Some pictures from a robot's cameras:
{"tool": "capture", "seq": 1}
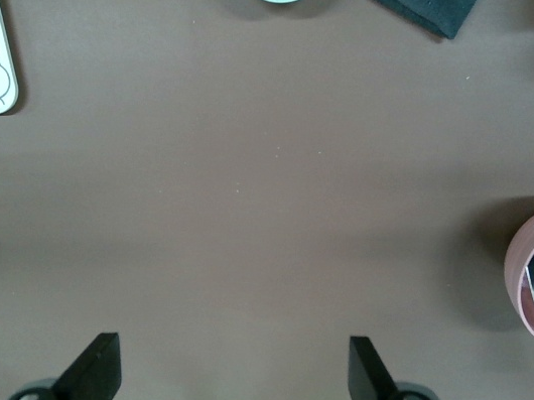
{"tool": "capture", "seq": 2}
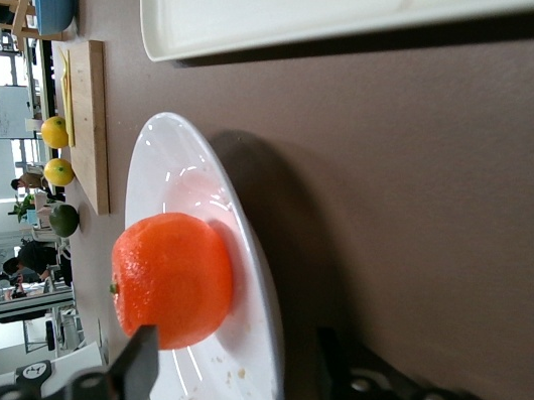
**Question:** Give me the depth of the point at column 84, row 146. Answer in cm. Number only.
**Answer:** 61.6

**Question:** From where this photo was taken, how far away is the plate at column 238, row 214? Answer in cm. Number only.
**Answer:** 13.6

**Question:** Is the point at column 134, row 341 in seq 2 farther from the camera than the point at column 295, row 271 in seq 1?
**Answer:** no

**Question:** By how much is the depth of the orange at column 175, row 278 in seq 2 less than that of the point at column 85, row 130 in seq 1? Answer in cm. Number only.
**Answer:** 31.3

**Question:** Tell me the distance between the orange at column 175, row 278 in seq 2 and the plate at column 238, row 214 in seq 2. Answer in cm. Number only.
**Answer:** 6.7

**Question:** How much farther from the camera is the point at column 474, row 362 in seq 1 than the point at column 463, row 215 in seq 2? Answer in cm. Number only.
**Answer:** 46.5

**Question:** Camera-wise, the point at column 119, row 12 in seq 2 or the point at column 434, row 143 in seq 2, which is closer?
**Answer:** point at column 434, row 143 in seq 2

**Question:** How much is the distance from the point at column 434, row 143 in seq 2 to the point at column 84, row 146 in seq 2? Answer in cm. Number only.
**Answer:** 61.5

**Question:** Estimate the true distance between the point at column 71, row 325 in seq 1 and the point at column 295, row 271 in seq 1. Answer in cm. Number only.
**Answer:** 34.9

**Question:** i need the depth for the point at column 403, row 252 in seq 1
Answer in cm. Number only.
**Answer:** 52.4

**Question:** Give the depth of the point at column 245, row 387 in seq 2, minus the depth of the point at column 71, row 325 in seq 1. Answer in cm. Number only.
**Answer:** -37.5

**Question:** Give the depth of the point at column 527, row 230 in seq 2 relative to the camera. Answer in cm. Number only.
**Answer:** 8.8

